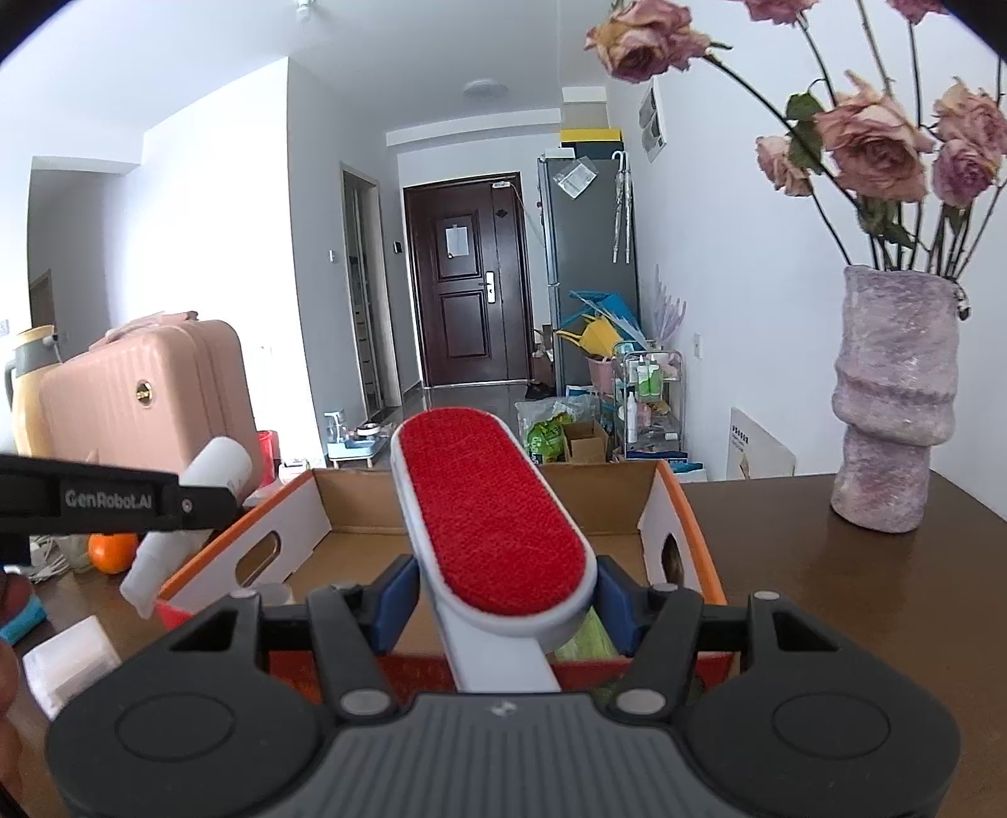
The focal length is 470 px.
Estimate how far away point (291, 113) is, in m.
2.051
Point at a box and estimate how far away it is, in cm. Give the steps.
Location: (585, 441)
Endpoints: (564, 443), (607, 441)
Apparent size = √((607 − 564)² + (443 − 441)²) = 43 px
True size ≈ 20.1 cm
Distance = focal length × true size ÷ apparent size = 470 × 20.1 ÷ 43 = 219.7 cm
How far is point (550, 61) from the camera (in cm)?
247.0
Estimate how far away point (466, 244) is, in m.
4.288
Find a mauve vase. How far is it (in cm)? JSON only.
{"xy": [897, 365], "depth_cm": 28.2}
